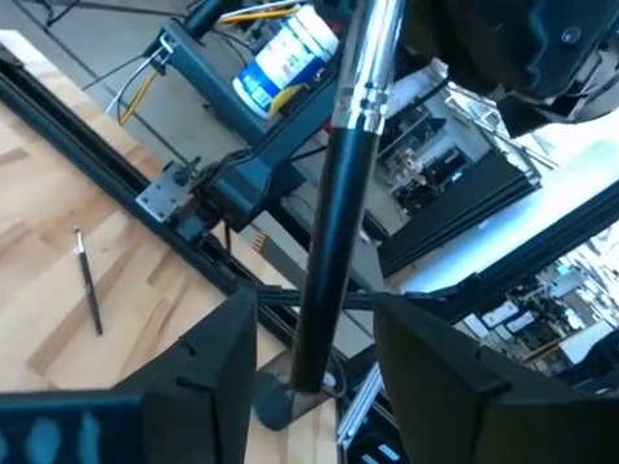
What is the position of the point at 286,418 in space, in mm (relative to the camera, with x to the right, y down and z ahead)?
(-30, 237, 527)

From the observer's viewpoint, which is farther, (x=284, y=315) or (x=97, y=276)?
(x=284, y=315)

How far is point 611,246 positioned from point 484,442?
5566 mm

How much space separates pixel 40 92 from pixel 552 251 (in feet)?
2.409

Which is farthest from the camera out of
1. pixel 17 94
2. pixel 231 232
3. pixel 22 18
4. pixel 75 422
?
pixel 22 18

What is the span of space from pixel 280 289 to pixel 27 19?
267.2 centimetres

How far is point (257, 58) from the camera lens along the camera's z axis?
83.2 centimetres

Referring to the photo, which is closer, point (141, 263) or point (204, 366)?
point (204, 366)

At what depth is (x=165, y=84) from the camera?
10.513 ft

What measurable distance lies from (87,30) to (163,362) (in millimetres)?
3458

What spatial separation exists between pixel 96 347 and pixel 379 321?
387mm

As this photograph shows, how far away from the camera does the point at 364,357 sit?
675mm

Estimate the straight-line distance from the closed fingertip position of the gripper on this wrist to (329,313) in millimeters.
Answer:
3

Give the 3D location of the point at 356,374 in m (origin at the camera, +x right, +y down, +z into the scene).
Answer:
(0.075, 0.231, 0.679)

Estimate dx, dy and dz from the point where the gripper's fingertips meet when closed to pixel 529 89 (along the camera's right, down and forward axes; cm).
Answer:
(6.8, -6.7, 3.0)

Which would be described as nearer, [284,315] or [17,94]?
[17,94]

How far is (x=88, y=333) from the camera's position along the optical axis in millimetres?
401

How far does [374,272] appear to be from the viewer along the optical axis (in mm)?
1086

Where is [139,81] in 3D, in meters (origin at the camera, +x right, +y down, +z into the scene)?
(-0.415, -0.367, 0.995)

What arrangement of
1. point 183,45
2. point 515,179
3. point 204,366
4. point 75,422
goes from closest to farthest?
point 75,422, point 204,366, point 183,45, point 515,179

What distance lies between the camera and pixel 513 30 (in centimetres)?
12.8

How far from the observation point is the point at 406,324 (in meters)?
0.085

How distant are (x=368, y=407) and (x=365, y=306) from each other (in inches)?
6.45

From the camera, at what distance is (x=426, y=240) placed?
3.918 m

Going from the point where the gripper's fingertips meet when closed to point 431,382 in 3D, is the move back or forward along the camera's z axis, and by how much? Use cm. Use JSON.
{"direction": "back", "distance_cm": 3.5}

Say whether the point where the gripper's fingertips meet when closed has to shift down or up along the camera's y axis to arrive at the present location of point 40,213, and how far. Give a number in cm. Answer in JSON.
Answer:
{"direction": "up", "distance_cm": 4.1}

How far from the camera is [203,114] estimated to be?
3.420m
